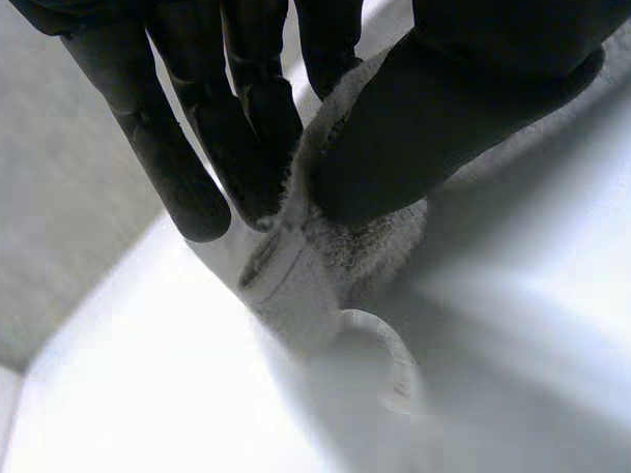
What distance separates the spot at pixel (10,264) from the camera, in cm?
54.0 cm
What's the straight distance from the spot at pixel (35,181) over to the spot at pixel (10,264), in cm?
11.7 cm
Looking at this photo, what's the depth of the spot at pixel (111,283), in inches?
22.4 in
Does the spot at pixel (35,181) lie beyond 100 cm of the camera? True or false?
false
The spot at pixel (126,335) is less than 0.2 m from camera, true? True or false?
false
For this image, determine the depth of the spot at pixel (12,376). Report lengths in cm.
53.9 cm
